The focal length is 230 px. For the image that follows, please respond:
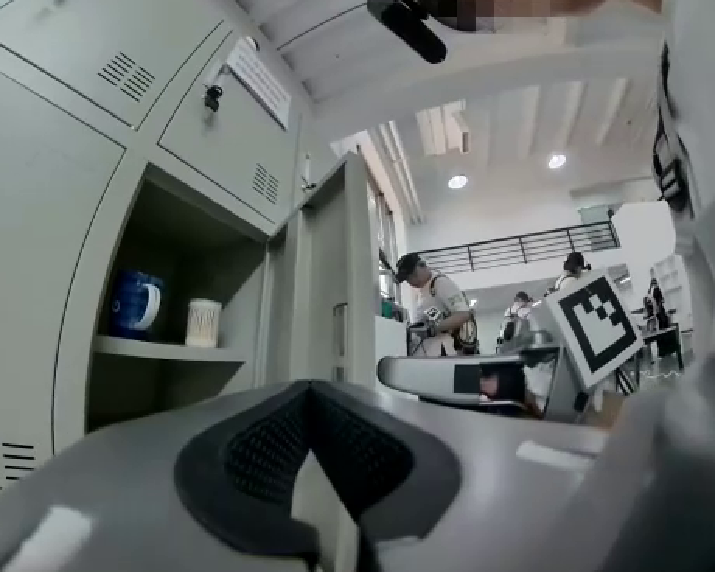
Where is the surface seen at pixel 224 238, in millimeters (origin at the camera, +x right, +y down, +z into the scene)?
(-260, -93, 408)

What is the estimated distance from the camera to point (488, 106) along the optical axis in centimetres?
367.3

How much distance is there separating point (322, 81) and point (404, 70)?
1.993ft

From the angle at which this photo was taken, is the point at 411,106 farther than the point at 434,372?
Yes

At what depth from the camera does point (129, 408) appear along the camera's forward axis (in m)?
0.387

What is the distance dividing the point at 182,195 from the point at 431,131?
585.7cm

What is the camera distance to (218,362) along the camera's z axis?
403 millimetres

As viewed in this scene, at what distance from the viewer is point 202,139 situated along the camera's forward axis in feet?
0.860

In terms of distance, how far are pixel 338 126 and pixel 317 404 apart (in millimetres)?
1921

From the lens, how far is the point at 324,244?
26.9 cm

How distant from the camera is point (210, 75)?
0.866ft

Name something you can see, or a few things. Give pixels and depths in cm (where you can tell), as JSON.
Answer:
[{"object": "door", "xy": [342, 280]}, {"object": "blue mug", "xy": [137, 306], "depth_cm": 21.8}, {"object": "white cup", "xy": [202, 322], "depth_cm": 31.6}]

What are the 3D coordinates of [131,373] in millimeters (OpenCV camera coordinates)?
(-548, 236, 405)

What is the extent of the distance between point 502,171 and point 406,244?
3.259 meters

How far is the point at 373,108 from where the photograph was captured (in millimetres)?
1420

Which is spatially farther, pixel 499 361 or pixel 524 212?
pixel 524 212

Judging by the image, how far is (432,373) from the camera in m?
0.163

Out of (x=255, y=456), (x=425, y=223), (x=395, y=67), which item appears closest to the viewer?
(x=255, y=456)
